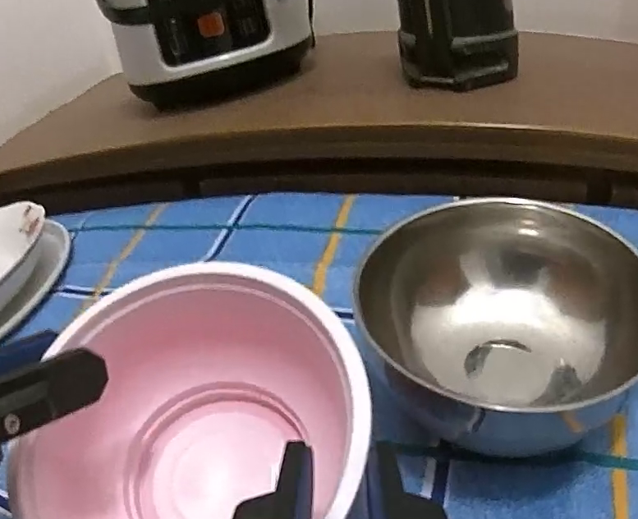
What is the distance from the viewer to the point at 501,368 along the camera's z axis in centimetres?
21.0

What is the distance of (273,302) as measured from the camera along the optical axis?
0.529 feet

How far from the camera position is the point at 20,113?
0.638m

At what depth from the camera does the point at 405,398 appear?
0.166 metres

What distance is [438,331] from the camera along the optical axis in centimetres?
22.3

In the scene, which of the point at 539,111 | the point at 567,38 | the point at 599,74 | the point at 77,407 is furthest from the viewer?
the point at 567,38

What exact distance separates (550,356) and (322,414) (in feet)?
0.377

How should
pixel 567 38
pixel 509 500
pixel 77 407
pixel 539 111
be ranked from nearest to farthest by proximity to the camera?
pixel 77 407, pixel 509 500, pixel 539 111, pixel 567 38

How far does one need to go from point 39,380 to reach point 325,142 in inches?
11.81

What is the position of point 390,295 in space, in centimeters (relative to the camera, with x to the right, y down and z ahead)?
(3.1, 1.5, 21.5)

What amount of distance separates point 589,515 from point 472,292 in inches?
4.58

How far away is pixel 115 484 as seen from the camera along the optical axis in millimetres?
155

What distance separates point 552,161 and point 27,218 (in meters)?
0.430

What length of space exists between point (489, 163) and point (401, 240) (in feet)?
0.583

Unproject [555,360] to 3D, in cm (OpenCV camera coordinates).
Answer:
(10.6, 4.3, 20.4)

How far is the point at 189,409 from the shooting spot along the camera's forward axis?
18.1 cm

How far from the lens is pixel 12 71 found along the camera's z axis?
609 mm

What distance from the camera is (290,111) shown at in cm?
42.1

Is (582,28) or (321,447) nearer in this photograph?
(321,447)

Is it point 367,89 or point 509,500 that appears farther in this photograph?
point 367,89

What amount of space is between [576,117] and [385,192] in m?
0.167

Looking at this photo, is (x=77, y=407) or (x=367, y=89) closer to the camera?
(x=77, y=407)

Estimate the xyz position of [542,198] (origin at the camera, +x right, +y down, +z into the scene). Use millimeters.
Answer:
(170, -51, 358)
